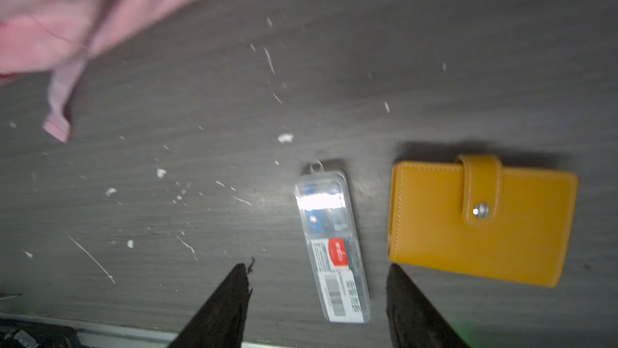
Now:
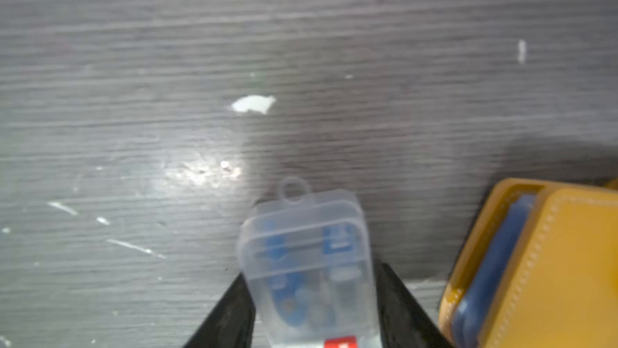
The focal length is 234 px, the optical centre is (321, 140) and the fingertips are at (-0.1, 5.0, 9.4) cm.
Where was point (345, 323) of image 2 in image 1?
[338, 231]
